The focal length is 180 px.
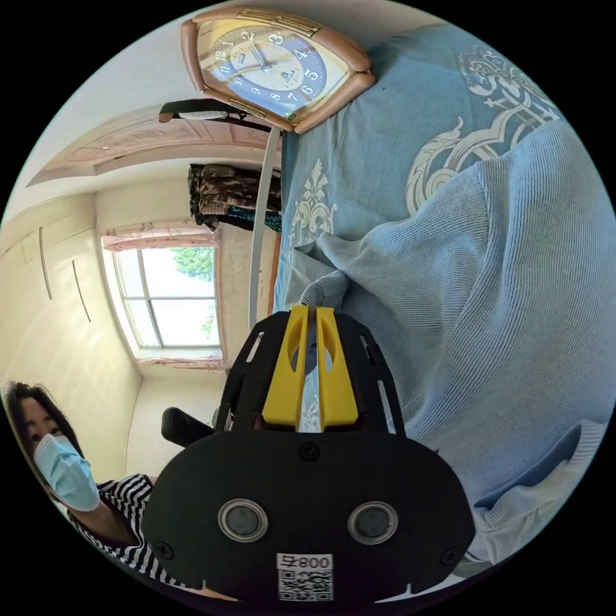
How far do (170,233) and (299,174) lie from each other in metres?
2.910

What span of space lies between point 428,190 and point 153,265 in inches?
152.00

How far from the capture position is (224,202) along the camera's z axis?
5.011ft

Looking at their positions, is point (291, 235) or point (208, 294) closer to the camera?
point (291, 235)

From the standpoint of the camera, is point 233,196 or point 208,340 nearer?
point 233,196

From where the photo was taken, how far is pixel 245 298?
3.171 meters

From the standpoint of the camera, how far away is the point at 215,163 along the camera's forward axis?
1309mm

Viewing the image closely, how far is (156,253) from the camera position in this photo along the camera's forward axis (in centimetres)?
235.2

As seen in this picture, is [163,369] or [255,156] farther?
[163,369]

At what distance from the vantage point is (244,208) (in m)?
1.781

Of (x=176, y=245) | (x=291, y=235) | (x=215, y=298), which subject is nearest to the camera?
(x=291, y=235)

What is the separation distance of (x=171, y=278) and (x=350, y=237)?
3.668 meters

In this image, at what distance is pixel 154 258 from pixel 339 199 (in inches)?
142.41

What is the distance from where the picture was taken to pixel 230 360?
3.715 meters

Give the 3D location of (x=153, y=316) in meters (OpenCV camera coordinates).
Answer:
(-3.409, 0.085, 2.954)

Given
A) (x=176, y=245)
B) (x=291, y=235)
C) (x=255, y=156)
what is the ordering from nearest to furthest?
(x=291, y=235)
(x=255, y=156)
(x=176, y=245)

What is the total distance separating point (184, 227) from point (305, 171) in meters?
2.810

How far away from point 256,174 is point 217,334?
3257 mm

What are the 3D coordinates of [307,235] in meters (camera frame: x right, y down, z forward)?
(-0.013, -0.195, 0.429)

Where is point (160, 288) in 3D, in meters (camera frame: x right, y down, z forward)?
(-2.950, -0.469, 2.730)

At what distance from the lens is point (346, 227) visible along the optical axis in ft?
0.912

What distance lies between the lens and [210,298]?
3187 mm

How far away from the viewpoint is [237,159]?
1255 millimetres
